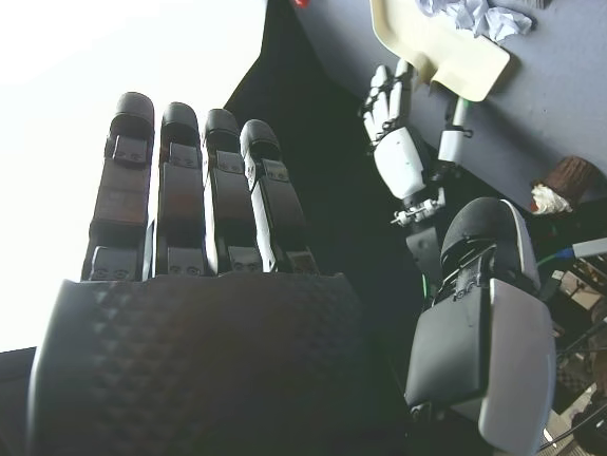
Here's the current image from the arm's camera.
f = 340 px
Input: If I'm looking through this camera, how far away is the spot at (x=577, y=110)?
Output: 14.4 in
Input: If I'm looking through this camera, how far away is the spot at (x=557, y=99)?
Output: 14.7 in
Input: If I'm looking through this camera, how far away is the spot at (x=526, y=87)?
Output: 15.4 in
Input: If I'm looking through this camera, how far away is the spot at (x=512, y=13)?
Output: 12.1 in
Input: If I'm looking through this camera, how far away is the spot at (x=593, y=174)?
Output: 17.3 in
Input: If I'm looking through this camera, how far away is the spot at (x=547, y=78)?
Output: 14.0 in
